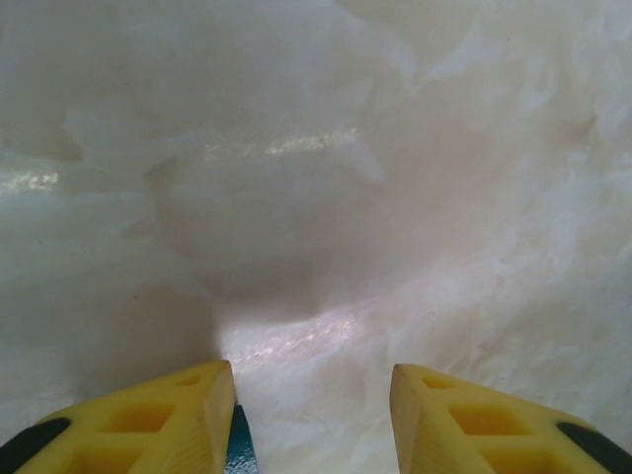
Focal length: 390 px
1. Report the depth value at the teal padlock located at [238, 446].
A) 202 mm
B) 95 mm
B
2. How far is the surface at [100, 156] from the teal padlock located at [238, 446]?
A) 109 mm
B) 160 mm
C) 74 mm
C
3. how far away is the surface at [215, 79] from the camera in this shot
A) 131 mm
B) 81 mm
B
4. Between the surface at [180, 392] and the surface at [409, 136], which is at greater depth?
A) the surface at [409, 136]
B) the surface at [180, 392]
A
